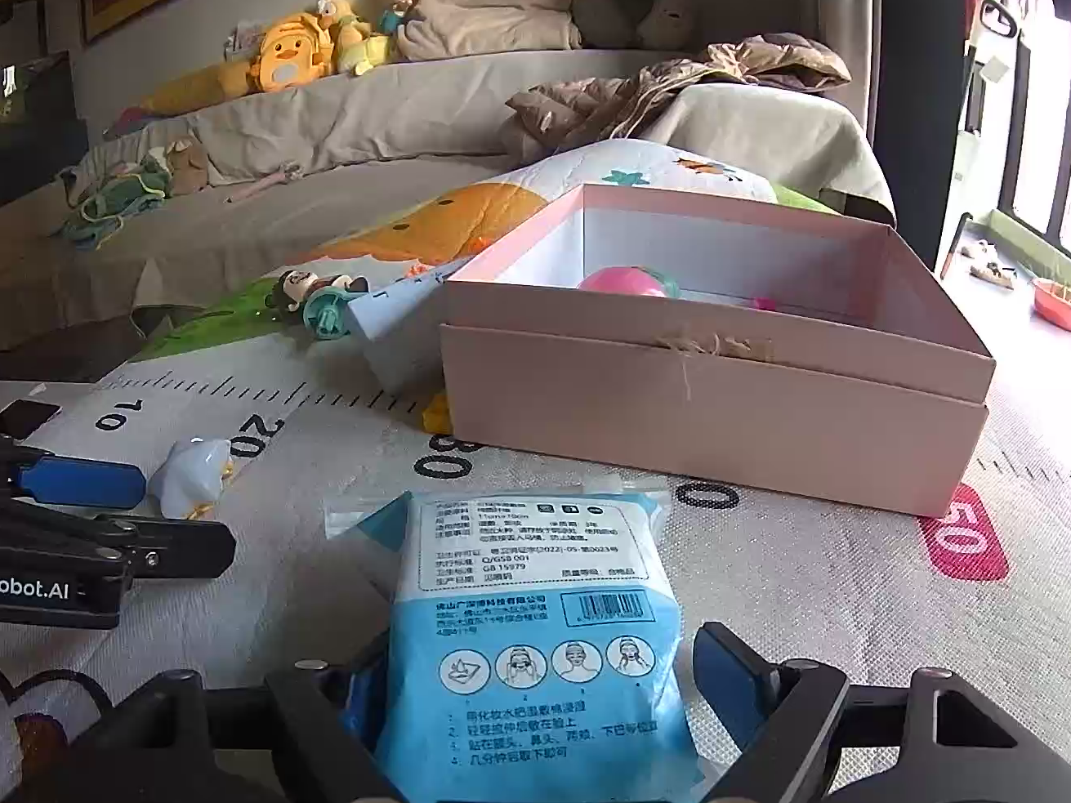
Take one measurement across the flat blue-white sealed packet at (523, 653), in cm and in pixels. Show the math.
Physical span ≈ 5.4 cm
Edge pixels: (388, 657), (678, 650)
Span in pixels = √((678 − 388)² + (657 − 650)²) = 290 px
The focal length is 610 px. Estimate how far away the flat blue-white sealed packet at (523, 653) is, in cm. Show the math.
Depth = focal length × physical span ÷ span in pixels = 610 × 5.4 ÷ 290 = 11.4 cm
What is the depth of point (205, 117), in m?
1.41
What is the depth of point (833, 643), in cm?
16.4
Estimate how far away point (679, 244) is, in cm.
35.2
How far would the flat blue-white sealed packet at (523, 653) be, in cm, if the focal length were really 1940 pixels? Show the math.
Depth = focal length × physical span ÷ span in pixels = 1940 × 5.4 ÷ 290 = 36.1 cm
